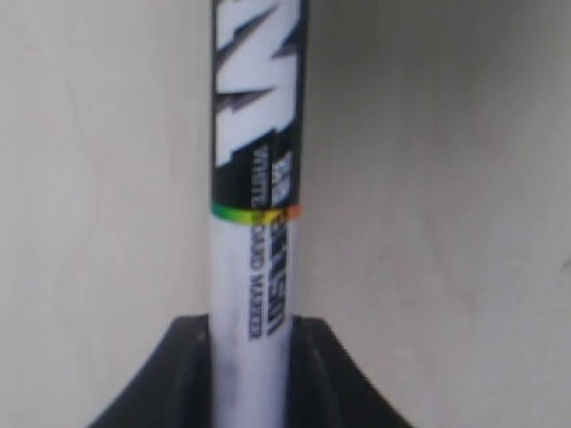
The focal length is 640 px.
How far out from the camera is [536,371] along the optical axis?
13.6cm

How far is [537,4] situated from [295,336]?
7.0cm

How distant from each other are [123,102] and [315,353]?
0.060m

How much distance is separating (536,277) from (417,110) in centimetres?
4.1

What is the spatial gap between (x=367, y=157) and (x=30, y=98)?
66 mm

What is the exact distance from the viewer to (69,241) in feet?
0.434

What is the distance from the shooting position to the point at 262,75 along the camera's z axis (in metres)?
0.086

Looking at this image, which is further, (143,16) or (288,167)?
(143,16)

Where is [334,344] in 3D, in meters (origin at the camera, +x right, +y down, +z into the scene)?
(0.008, 0.021, 0.106)

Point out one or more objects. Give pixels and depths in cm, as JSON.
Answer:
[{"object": "marker", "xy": [258, 109], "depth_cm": 8.7}]

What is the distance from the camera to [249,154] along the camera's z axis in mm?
89

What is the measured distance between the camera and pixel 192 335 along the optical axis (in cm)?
10.5

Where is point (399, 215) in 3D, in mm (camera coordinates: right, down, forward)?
(22, 0, 126)

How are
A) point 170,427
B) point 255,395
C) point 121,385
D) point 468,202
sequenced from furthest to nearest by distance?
point 121,385
point 468,202
point 255,395
point 170,427

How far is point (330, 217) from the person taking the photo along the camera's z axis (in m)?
0.127

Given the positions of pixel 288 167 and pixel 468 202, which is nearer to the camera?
pixel 288 167

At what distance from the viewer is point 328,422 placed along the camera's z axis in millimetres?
83

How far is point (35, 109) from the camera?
123 millimetres
